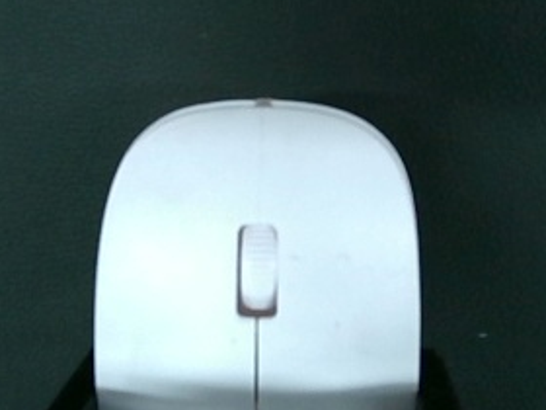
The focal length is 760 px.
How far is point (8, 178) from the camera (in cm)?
17.9
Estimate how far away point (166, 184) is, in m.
0.129
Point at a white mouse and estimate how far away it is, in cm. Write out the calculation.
Position in the image: (258, 340)
Edges: (94, 342), (418, 342)
Size in pixels = 418 − 94 = 324 px
Physical size ≈ 5.6 cm
Distance from the camera = focal length × physical size ÷ size in pixels = 760 × 5.6 ÷ 324 = 13.1 cm
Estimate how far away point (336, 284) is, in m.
0.129
